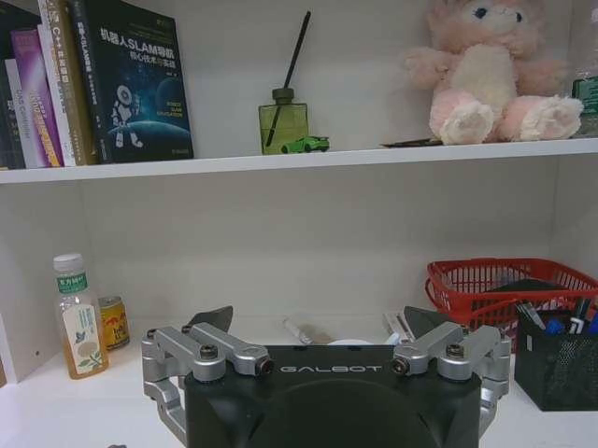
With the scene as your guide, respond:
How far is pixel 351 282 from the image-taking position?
0.73 m

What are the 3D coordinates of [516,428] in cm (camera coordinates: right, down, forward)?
(25.3, 23.5, 43.2)

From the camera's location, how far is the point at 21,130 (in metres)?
0.56

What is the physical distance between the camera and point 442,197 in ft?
2.25

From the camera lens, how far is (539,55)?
24.36 inches

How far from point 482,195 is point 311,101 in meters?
0.36

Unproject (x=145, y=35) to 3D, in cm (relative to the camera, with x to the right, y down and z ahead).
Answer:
(-25.1, -31.3, 59.0)

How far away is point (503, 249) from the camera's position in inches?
27.62

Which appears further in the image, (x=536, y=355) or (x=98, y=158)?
(x=98, y=158)

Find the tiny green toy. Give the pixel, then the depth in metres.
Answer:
(306, 143), 0.511 metres

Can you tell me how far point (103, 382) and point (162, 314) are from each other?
8.74 inches

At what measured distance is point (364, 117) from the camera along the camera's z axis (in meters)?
0.66

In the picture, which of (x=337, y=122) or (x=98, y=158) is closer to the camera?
(x=98, y=158)

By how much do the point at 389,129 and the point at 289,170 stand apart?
0.20m

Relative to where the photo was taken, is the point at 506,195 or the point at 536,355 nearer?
the point at 536,355

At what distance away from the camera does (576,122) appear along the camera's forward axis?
468 millimetres

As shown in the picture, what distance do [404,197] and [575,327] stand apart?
1.089 feet

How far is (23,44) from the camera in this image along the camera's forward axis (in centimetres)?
51.9
